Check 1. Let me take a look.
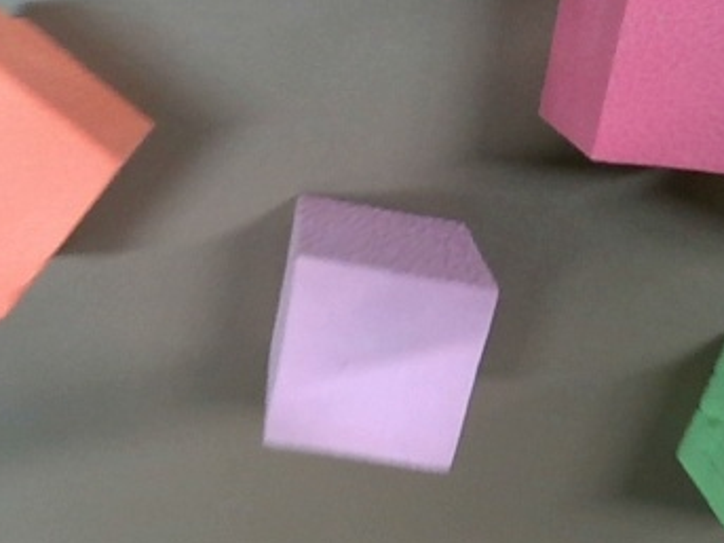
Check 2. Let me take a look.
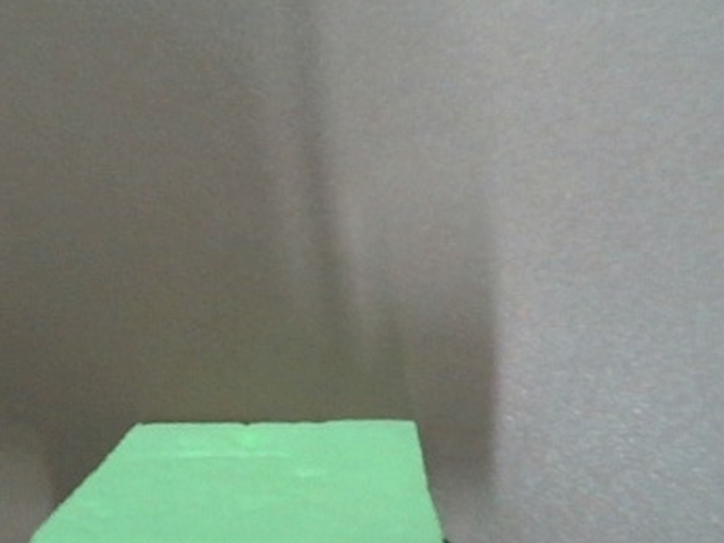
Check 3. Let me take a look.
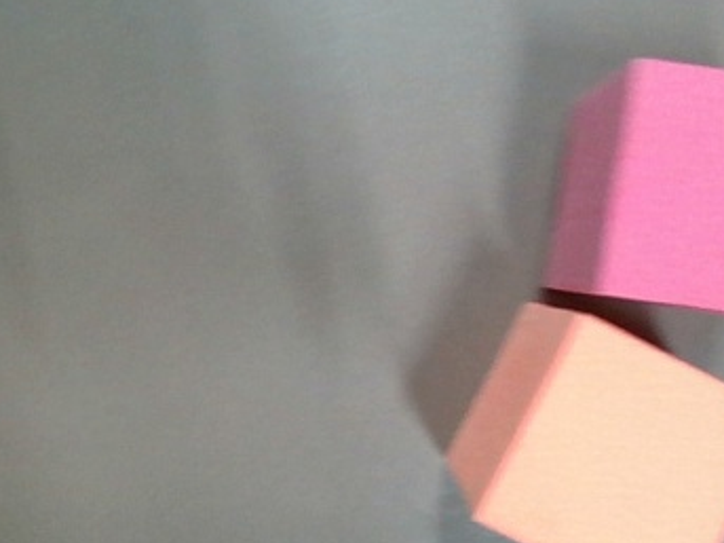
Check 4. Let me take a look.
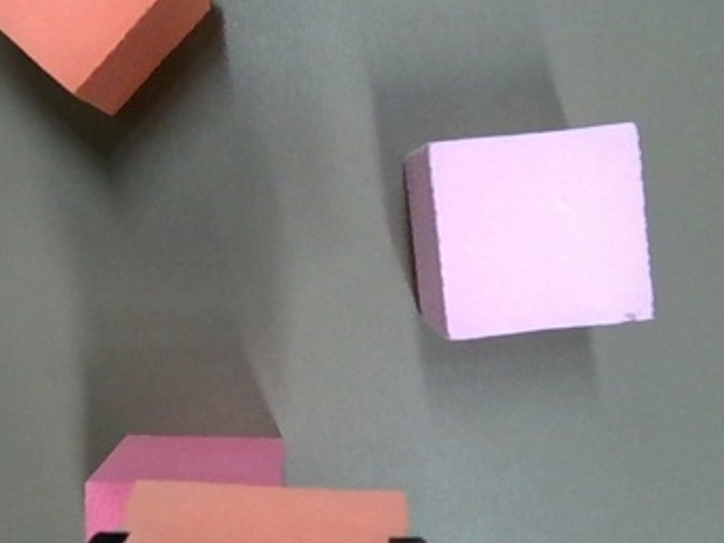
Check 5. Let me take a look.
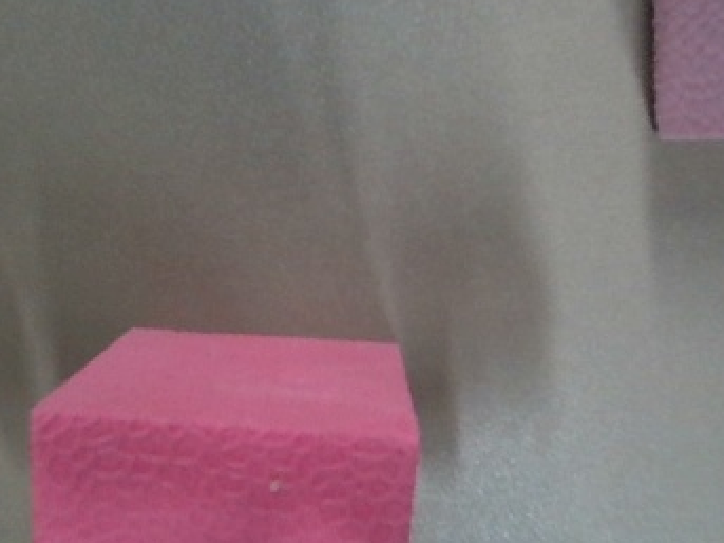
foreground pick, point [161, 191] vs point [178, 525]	Point [178, 525]
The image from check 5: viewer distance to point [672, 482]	7.3 inches
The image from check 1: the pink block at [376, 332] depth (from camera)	9.3 inches
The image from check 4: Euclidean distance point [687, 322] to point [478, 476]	3.9 inches
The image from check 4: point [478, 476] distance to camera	12.3 inches
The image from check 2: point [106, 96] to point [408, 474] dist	3.7 inches
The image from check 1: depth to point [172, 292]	11.6 inches
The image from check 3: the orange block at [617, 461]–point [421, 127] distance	4.7 inches
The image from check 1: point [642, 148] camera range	8.8 inches
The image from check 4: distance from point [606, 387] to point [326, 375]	4.2 inches
